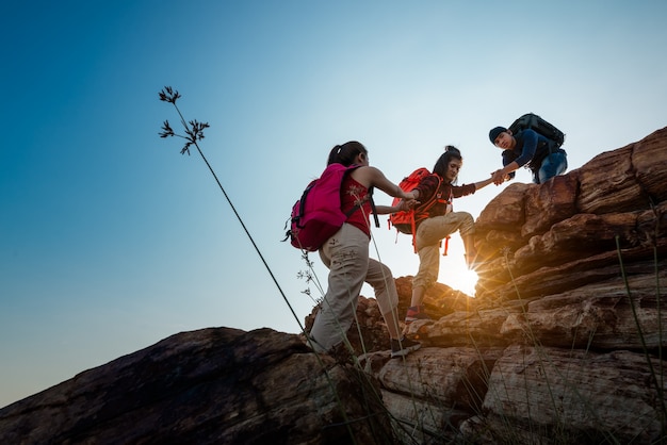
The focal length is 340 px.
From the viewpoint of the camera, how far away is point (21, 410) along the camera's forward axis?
2277 millimetres

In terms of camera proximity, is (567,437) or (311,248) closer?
(567,437)

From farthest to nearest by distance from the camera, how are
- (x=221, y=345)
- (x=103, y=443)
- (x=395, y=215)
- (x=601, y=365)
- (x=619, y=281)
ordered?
(x=395, y=215)
(x=619, y=281)
(x=601, y=365)
(x=221, y=345)
(x=103, y=443)

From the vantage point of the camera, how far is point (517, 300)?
6.24 metres

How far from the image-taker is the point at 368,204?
411 cm

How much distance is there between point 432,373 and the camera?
501 cm

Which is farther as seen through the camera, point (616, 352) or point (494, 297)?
point (494, 297)

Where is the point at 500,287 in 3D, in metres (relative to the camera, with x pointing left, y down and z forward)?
(-3.54, 1.39, 7.20)

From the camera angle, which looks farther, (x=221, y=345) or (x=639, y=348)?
(x=639, y=348)

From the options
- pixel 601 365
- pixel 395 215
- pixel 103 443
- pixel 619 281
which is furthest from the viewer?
pixel 395 215

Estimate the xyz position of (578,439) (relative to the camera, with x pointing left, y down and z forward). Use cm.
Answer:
(-216, 192, 300)

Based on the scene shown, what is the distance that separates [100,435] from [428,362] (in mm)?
4481

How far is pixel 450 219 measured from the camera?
641 centimetres

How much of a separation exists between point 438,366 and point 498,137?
5733mm

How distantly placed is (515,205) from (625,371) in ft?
18.5

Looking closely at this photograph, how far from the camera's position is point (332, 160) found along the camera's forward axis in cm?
466

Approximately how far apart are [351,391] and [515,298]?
6.14 meters

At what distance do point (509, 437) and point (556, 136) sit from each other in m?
8.12

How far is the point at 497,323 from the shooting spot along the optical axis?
552cm

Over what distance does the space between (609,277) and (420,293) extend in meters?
3.08

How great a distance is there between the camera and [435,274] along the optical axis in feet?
21.4

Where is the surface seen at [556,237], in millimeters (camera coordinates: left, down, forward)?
(-4523, 313, 6867)

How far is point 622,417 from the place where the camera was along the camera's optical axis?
3.04 meters
